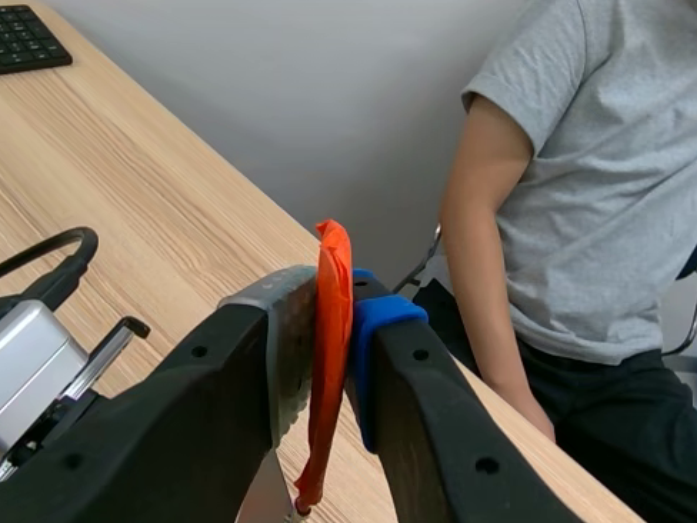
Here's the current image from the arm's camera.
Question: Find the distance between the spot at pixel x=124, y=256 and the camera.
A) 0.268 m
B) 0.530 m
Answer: B

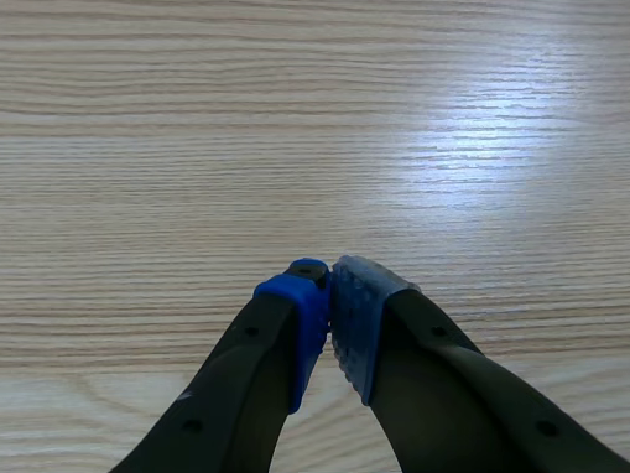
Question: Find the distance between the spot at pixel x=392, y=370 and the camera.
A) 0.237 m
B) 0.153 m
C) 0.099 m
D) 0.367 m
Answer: C

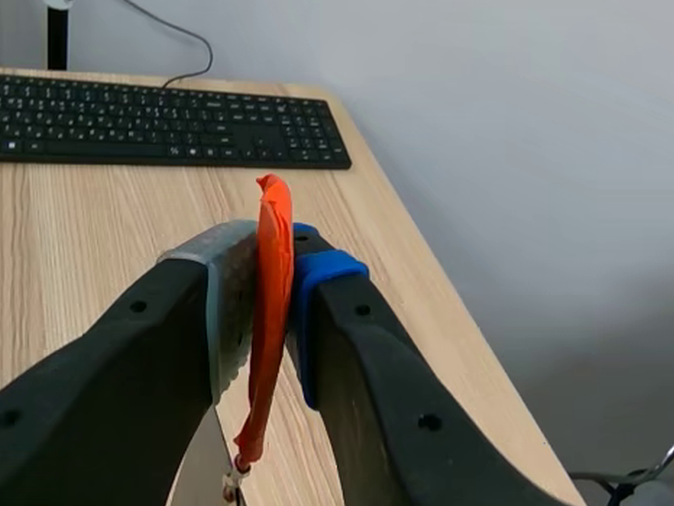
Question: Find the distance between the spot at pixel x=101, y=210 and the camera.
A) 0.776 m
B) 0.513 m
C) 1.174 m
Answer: B

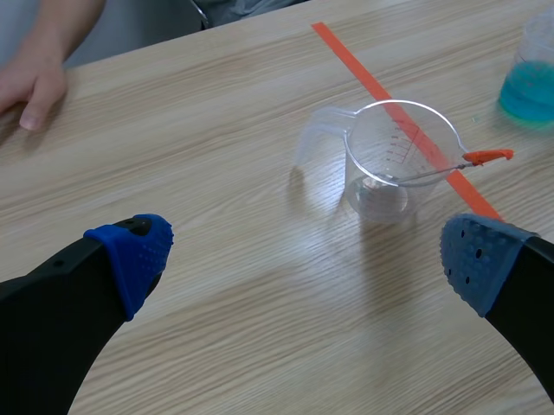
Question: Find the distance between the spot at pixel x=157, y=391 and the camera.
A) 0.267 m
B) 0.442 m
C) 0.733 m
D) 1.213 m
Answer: A

